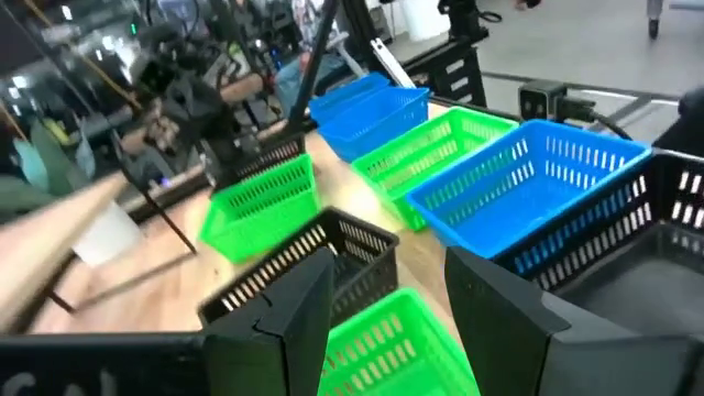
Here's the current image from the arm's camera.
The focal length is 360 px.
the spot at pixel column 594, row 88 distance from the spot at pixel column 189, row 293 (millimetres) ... 2418
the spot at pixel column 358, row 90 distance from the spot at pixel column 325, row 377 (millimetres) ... 619
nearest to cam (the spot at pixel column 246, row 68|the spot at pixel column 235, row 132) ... spot at pixel column 235, row 132
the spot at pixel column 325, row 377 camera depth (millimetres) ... 231
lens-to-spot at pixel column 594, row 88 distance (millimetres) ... 2069
